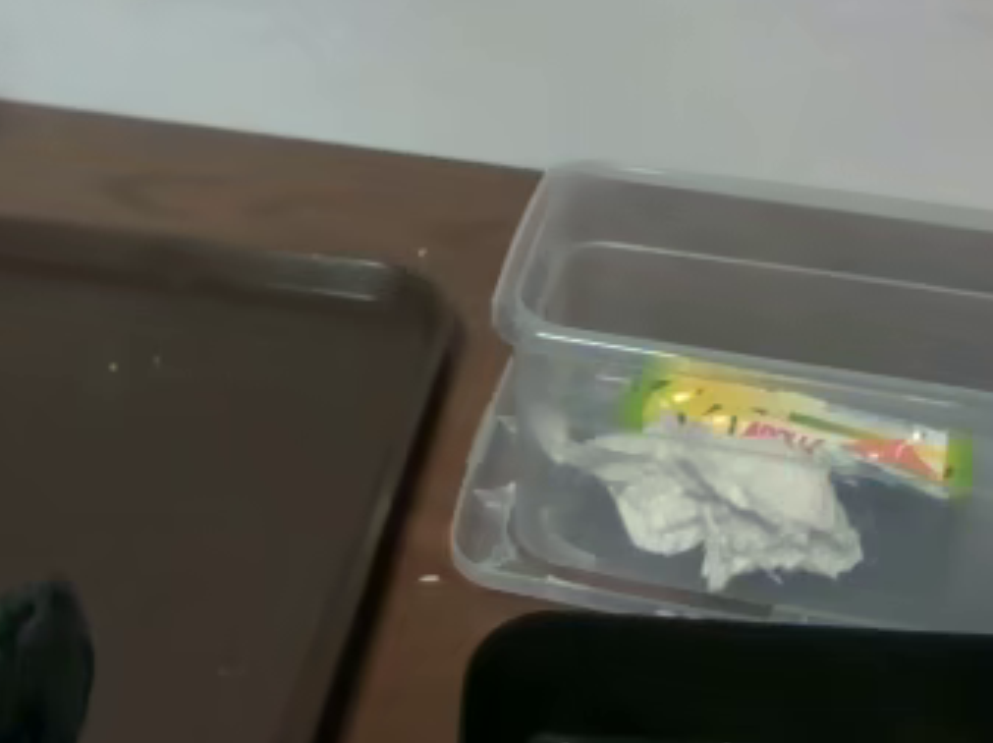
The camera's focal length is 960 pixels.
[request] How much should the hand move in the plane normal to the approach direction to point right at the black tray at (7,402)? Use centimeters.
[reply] Left by 21.4cm, down by 12.1cm.
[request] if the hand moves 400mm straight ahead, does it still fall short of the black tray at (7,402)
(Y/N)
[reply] N.
